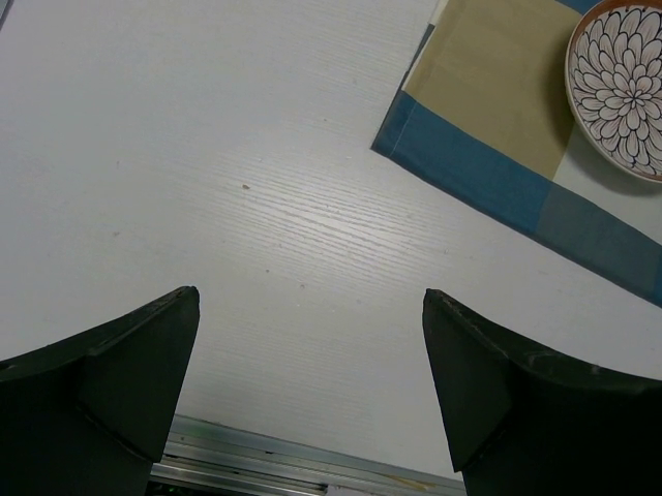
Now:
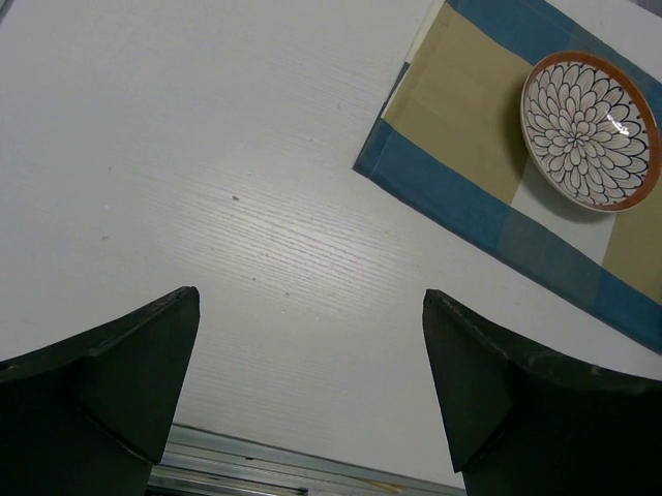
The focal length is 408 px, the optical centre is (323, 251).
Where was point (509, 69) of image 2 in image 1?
[552, 22]
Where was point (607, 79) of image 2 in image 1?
out of view
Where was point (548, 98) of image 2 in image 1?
[601, 52]
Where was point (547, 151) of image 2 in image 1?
[598, 115]
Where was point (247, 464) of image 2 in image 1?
[267, 458]
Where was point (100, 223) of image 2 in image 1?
[110, 220]
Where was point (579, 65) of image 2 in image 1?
[641, 9]
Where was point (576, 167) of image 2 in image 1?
[634, 132]
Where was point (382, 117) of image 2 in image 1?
[403, 89]
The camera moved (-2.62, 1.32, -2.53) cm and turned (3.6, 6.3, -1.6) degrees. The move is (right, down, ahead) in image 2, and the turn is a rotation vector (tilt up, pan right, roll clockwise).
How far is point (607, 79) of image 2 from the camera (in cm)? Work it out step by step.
Match in image 1: out of view, so can't triangulate
Estimated depth ~ 51.1 cm
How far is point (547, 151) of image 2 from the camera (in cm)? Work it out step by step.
Match in image 1: (598, 115)
Lens distortion: small
Without the rotation = (598, 115) rotated by (-3.6, -6.3, 1.6) degrees = (536, 157)
Shift in x = 536 - 547 = -11 px
Pixels from centre = 536 - 323 = 213 px
Depth = (focal length * move right - pixels from centre * move ahead) / shift = (408 * (-2.62) - 213 * (-2.53)) / (-11) = (-1068.96 - (-538.89)) / (-11) = -530.07 / (-11) = 48.2 cm
